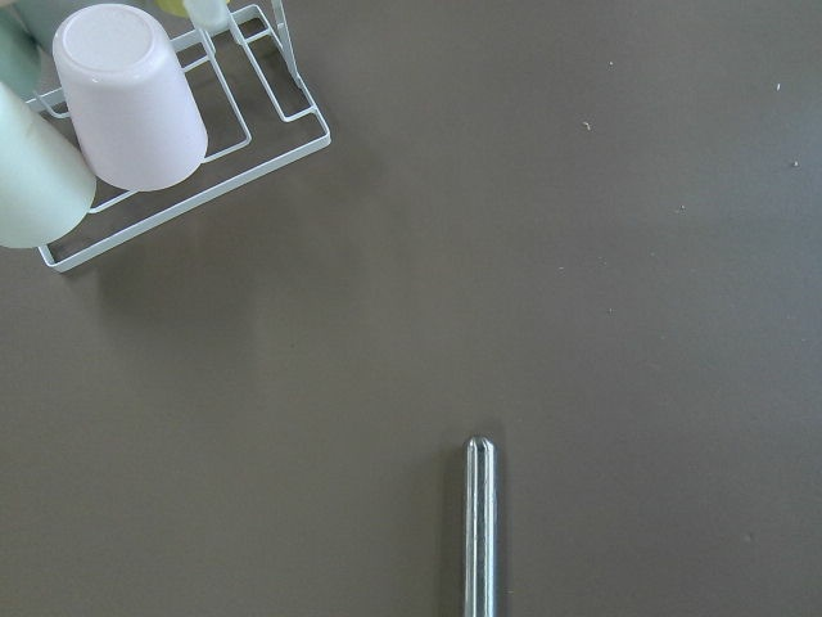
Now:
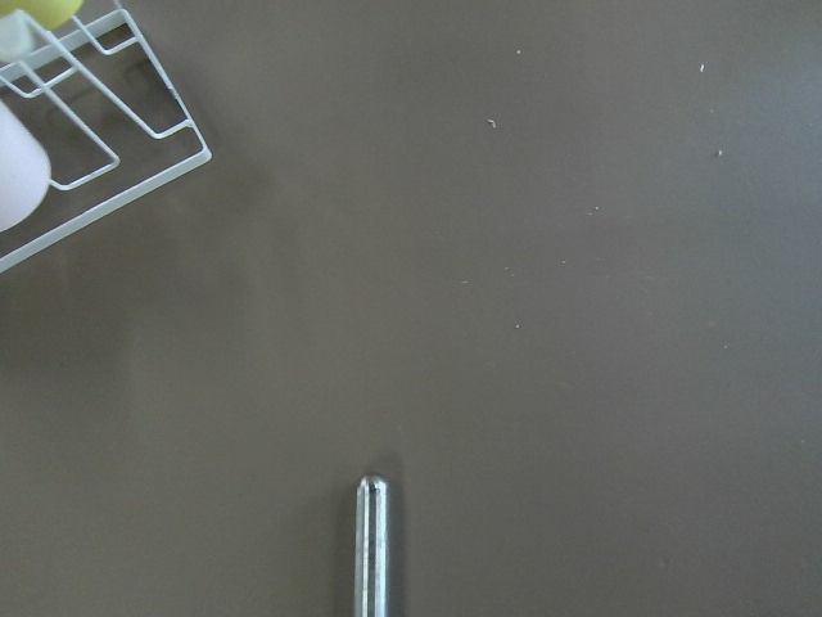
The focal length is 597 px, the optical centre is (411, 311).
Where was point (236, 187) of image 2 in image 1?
[355, 169]
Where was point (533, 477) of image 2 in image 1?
[625, 449]
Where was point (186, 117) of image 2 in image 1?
[311, 104]
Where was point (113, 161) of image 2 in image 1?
[247, 139]
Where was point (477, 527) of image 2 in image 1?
[572, 493]
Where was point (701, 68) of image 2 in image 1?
[777, 87]
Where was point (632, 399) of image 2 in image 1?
[716, 381]
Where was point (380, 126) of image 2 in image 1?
[486, 122]
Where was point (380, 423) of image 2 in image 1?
[483, 391]
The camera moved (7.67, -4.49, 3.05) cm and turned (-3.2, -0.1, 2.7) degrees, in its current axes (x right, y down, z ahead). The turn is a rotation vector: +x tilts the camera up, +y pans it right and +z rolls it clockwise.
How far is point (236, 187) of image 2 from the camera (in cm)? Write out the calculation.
In image 1: (355, 169)
Lens distortion: small
Corrected for the turn = (355, 169) rotated by (3.2, 0.1, -2.7) degrees = (348, 136)
Disparity in x = 348 - 236 = 112 px
Pixels from centre = 348 - 411 = -63 px
Depth = (focal length * move right - pixels from centre * move ahead) / disparity = (597 * 7.67 - (-63) * 3.05) / 112 = (4578.99 - (-192.15)) / 112 = 4771.14 / 112 = 42.6 cm
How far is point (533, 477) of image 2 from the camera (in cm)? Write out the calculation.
In image 1: (625, 449)
Lens distortion: small
Corrected for the turn = (625, 449) rotated by (3.2, 0.1, -2.7) degrees = (629, 404)
Disparity in x = 629 - 533 = 96 px
Pixels from centre = 629 - 411 = 218 px
Depth = (focal length * move right - pixels from centre * move ahead) / disparity = (597 * 7.67 - 218 * 3.05) / 96 = (4578.99 - 664.9) / 96 = 3914.09 / 96 = 40.8 cm
